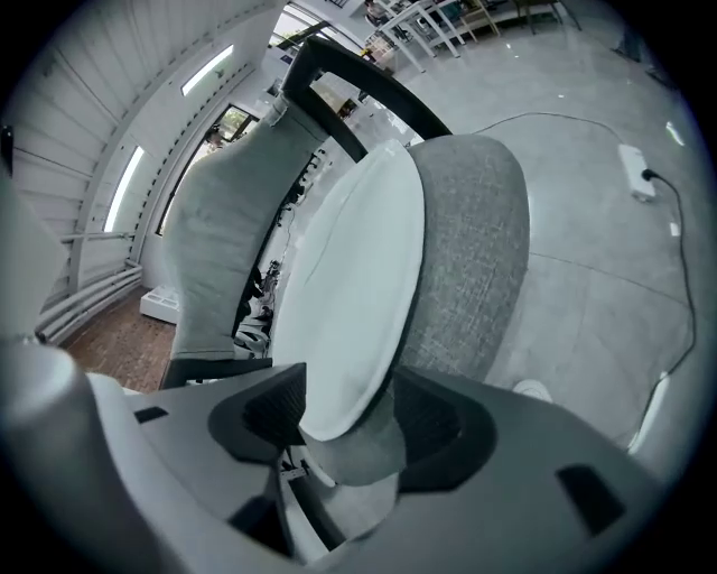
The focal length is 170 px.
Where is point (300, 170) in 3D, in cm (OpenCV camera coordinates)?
(-9.9, -22.3, 28.0)

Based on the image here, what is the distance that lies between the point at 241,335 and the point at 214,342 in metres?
1.432

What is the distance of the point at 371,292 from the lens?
5.63 inches

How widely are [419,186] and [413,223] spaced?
0.125 feet

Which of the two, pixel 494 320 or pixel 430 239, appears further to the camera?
pixel 430 239

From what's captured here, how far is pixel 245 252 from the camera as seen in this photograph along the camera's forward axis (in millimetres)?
330

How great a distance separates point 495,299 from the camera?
0.077 metres

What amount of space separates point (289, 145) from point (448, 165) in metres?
0.254

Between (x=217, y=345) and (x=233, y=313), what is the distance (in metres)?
0.075

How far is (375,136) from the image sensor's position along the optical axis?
1.191m

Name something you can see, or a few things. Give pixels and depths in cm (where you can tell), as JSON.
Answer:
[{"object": "white cushion", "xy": [346, 280]}, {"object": "chair seat", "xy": [475, 247], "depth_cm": 9.2}]

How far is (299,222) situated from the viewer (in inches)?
80.50

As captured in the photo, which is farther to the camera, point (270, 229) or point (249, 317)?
point (249, 317)

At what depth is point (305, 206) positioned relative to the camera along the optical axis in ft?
6.843

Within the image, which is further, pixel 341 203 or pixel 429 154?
pixel 341 203

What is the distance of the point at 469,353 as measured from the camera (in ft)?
0.264

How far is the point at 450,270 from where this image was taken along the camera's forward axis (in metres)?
0.102

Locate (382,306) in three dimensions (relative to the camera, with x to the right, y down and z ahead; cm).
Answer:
(2.4, 1.5, 13.0)
